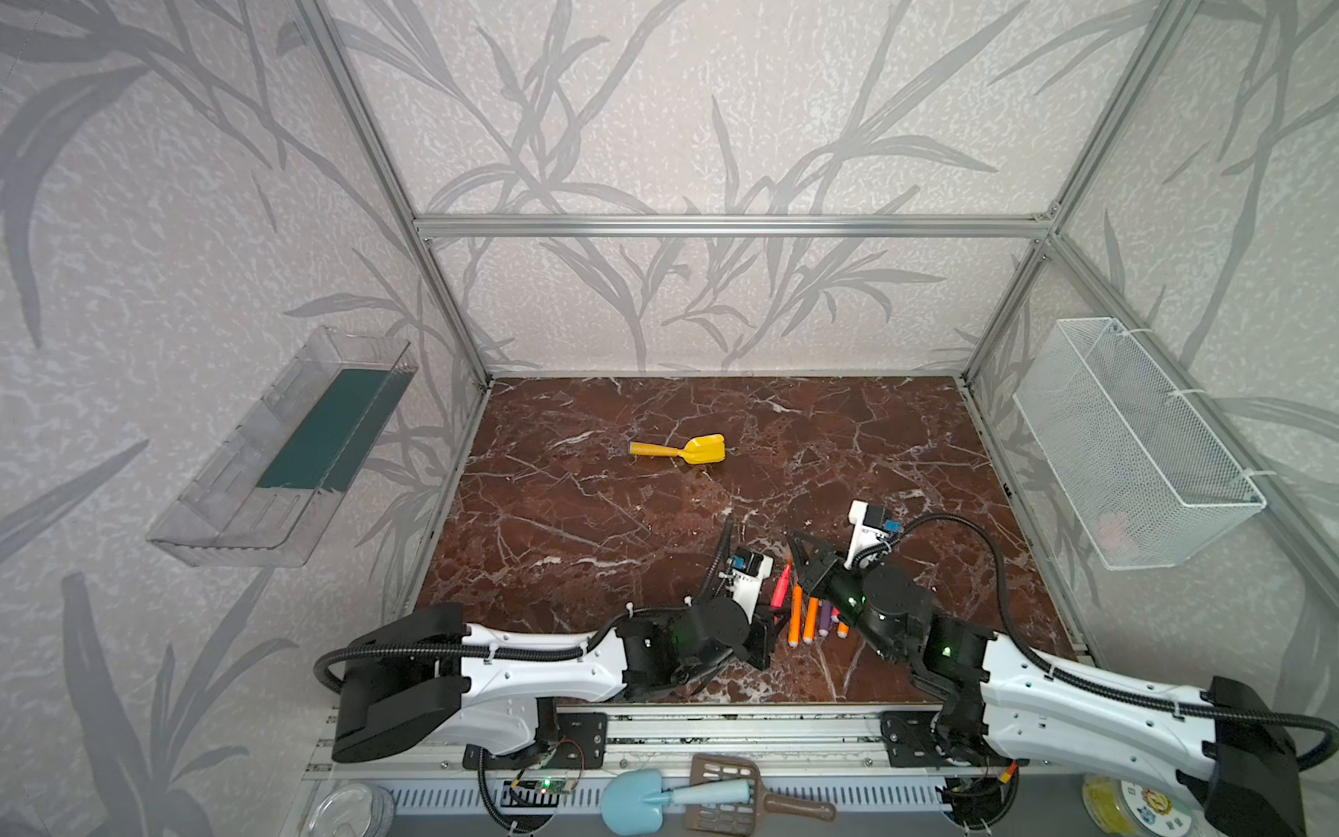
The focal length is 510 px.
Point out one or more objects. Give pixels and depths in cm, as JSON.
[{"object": "yellow toy shovel", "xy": [704, 448], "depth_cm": 109.9}, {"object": "aluminium front rail", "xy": [919, 739], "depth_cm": 74.6}]
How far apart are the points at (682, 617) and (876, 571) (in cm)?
22.7
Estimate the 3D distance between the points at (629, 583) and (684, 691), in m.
0.20
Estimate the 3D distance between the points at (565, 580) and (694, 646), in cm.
42.1
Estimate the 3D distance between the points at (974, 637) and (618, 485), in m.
0.68
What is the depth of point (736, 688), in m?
0.81
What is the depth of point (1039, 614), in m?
0.88
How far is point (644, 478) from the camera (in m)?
1.05
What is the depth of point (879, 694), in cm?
79.8
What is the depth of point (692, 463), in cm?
107.1
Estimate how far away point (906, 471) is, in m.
1.07
